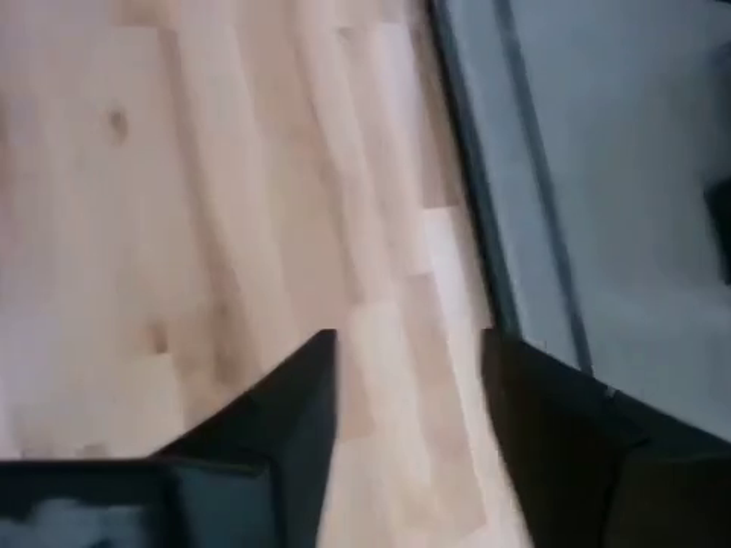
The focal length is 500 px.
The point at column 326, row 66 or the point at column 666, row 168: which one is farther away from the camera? point at column 666, row 168
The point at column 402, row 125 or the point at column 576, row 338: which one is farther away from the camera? point at column 576, row 338
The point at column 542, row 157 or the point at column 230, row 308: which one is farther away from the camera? point at column 542, row 157
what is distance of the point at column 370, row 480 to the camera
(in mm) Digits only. 382
